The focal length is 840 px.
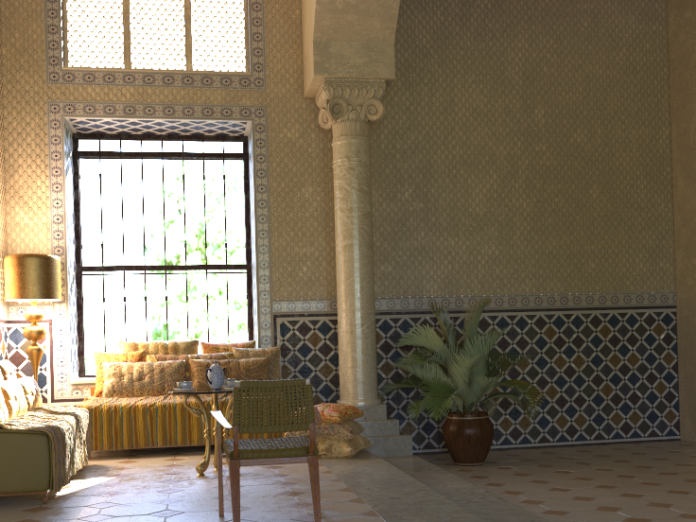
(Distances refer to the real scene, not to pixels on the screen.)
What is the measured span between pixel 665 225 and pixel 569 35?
3.60 meters

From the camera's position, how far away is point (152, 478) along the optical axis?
928 cm

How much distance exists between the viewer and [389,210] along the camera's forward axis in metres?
13.6

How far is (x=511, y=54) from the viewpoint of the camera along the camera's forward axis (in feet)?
46.6

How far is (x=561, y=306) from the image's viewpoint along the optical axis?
45.7 feet

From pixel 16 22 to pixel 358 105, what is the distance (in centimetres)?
523

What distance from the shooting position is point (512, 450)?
44.1ft

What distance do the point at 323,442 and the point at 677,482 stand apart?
4.42 meters

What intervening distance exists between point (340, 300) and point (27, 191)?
4921mm

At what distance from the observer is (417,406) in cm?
1187

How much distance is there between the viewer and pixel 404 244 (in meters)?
13.6

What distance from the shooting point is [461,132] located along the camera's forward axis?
13.9m

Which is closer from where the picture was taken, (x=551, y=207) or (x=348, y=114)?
(x=348, y=114)

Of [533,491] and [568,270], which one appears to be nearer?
[533,491]

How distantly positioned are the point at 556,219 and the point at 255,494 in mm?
7955

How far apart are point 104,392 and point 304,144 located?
16.1 ft

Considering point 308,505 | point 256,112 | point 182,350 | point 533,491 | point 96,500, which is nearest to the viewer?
point 308,505

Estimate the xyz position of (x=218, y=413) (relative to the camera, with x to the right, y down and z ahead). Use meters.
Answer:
(-1.12, 1.32, 7.17)

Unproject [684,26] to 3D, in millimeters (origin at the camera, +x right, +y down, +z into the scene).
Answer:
(5581, -3865, 14298)

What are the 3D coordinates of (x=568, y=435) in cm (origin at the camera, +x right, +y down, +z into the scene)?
(368, 290, 1375)

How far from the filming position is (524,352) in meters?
13.7

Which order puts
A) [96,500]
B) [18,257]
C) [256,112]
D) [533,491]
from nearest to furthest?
[96,500], [533,491], [18,257], [256,112]

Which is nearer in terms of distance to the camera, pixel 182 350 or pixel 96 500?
pixel 96 500
